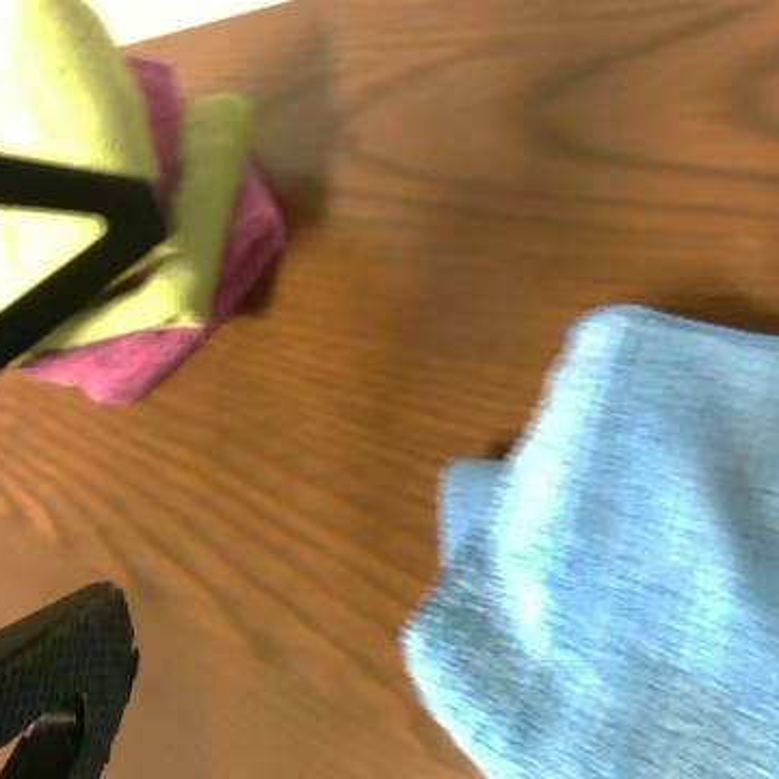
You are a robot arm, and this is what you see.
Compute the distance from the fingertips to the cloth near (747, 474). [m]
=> 0.105
